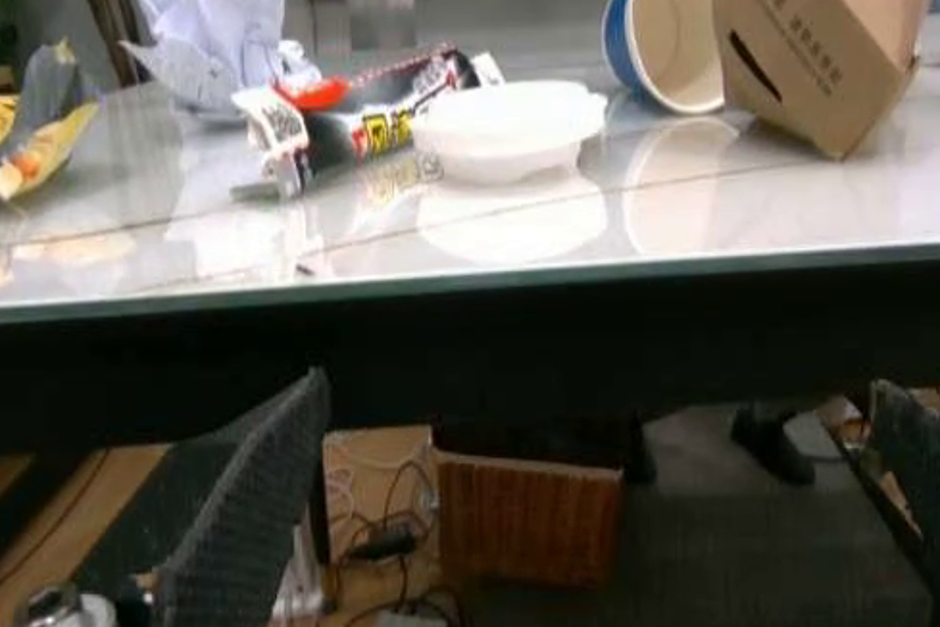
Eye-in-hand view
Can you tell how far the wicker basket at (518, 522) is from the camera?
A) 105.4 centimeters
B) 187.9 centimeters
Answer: A
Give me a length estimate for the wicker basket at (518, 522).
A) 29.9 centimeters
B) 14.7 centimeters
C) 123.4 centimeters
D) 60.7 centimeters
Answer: A
